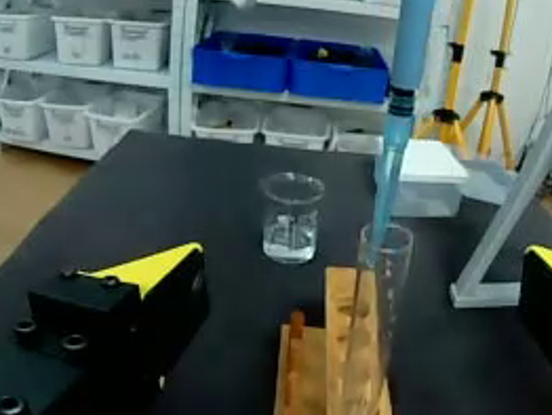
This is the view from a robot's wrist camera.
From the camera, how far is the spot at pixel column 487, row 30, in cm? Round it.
209 centimetres
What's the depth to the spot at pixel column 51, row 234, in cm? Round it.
48 centimetres
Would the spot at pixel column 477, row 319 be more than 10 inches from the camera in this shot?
yes
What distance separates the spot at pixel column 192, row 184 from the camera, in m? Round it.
0.63 metres
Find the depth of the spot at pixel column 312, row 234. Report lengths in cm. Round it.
49 centimetres
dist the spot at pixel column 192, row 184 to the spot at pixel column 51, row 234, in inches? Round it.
9 inches
